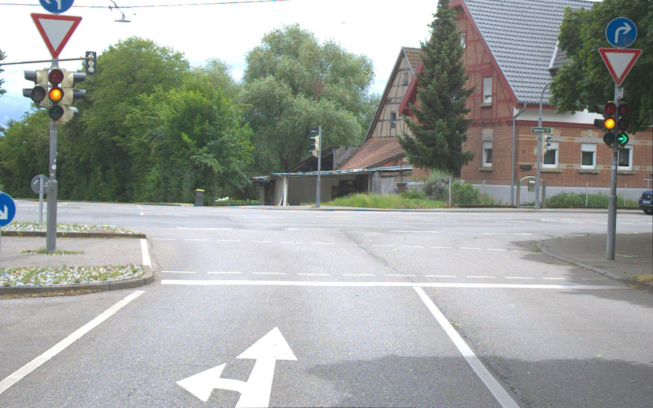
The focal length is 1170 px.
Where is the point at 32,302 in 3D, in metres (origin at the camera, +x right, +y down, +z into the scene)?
(-3.21, 1.12, 12.80)

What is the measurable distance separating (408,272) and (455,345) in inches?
300

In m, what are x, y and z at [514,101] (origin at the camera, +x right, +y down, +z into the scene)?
(8.81, -4.51, 53.95)

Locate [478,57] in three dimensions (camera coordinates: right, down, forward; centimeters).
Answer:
(754, -690, 5696)

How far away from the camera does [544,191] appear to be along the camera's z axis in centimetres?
5327

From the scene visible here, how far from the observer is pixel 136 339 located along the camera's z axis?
10.3 meters

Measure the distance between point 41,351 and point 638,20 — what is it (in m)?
20.5

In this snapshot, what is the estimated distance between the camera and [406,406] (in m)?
7.72

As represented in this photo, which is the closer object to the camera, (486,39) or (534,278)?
(534,278)

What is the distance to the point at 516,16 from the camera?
56643 mm

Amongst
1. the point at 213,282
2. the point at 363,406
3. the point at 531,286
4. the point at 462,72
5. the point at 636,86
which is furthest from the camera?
the point at 462,72

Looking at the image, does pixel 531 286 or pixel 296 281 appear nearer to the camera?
pixel 296 281

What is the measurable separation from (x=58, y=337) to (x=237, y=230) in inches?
715

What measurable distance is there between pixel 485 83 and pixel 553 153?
835cm

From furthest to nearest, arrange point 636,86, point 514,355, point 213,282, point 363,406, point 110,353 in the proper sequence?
point 636,86 → point 213,282 → point 514,355 → point 110,353 → point 363,406

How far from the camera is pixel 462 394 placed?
822 centimetres

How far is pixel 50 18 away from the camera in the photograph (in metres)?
18.9

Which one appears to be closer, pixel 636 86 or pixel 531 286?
pixel 531 286

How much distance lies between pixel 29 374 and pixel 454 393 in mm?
3067

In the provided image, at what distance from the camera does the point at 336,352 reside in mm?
9935

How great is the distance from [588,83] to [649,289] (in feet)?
40.2

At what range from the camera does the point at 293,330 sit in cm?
1117

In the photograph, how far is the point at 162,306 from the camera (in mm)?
12624
